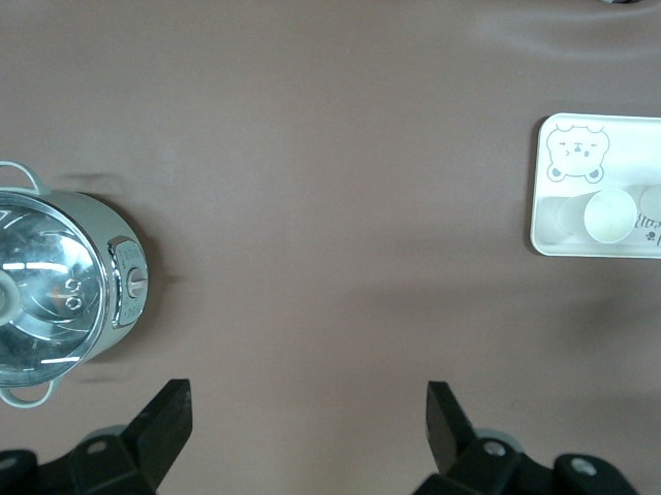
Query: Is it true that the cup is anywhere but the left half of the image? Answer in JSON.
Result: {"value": "yes"}
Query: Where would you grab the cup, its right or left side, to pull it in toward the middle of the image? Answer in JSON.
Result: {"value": "left"}
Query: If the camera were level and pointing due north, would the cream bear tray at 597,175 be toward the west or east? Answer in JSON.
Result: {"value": "east"}
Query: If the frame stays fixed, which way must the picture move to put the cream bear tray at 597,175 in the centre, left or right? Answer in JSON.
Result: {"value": "left"}
